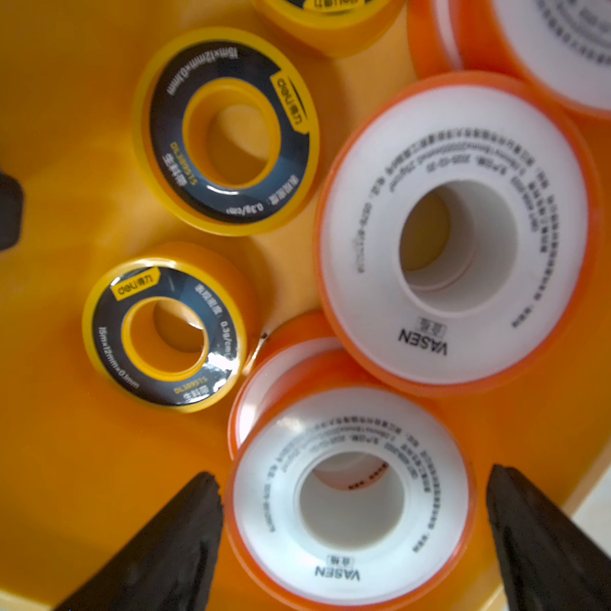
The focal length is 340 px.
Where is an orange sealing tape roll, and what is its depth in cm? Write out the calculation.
Pixel: (362, 548)
Edges: (250, 435), (450, 570)
Size in the image = √((450 − 250)² + (570 − 435)²) = 241 px
True size ≈ 7.1 cm
Distance from the camera = focal length × true size / size in the image = 340 × 7.1 / 241 = 10.0 cm
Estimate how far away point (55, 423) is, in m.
0.111
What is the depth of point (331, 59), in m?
0.118
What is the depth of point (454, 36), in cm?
8.9
